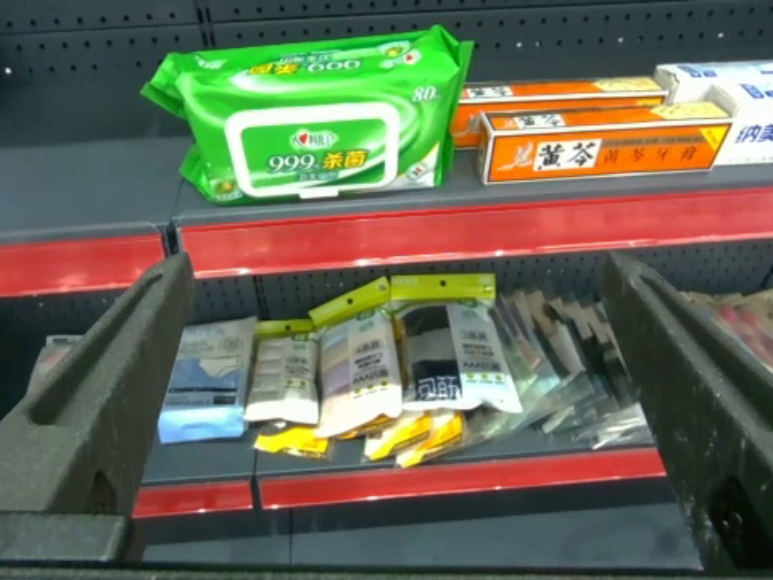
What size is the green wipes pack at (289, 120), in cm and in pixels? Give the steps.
Physical size: about 17.5 cm
Edge pixels: (191, 131), (456, 104)
Apparent size = sqrt((456 - 191)^2 + (131 - 104)^2) = 266 px
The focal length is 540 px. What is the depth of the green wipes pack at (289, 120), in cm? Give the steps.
Depth = focal length * physical size / apparent size = 540 * 17.5 / 266 = 35.5 cm
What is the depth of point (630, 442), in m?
0.710
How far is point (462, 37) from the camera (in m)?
0.601
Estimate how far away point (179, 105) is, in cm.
37.2
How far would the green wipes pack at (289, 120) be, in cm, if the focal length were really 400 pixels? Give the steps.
Depth = focal length * physical size / apparent size = 400 * 17.5 / 266 = 26.3 cm
